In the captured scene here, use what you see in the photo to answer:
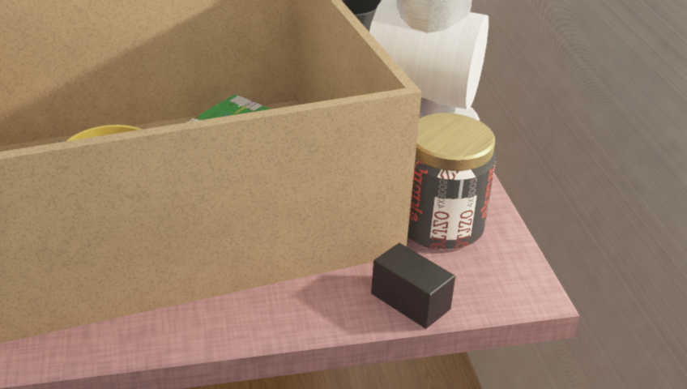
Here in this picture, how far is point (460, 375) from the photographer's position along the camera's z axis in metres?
1.957

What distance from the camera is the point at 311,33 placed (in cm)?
93.0

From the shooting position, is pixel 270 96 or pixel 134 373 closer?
pixel 134 373

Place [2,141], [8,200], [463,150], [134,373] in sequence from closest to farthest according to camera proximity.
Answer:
1. [8,200]
2. [134,373]
3. [463,150]
4. [2,141]

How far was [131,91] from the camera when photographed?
3.109 feet

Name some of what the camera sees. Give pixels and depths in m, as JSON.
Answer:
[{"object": "box", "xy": [412, 284], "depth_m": 0.725}]

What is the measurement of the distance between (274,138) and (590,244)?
2.633 feet

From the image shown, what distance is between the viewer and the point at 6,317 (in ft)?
2.285

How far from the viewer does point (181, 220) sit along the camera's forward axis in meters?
0.703

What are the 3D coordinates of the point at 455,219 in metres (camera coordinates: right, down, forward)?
(0.100, 0.022, 0.795)

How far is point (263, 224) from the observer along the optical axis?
2.412 feet

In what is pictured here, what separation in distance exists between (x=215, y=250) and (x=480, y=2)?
3.733 ft

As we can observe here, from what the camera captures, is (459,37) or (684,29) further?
(684,29)

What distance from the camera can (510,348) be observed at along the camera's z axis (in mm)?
1736

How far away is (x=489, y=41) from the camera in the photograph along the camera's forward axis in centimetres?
169.7

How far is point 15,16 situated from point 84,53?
7.5 centimetres

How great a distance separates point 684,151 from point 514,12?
22.04 inches

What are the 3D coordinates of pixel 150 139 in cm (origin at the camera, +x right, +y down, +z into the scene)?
(-14.1, -4.0, 65.2)
